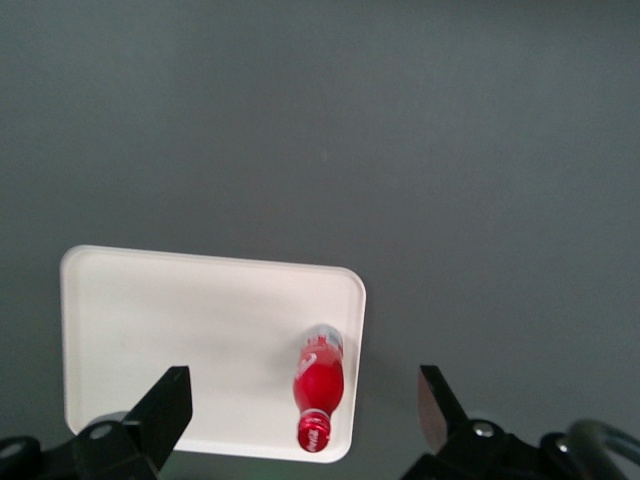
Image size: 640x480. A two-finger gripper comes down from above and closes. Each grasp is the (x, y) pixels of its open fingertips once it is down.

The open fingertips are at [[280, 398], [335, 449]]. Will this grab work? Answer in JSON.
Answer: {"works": true}

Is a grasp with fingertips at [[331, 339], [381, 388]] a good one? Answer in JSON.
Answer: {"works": false, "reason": "misses"}

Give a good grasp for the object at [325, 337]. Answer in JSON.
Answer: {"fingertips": [[289, 394], [347, 428]]}

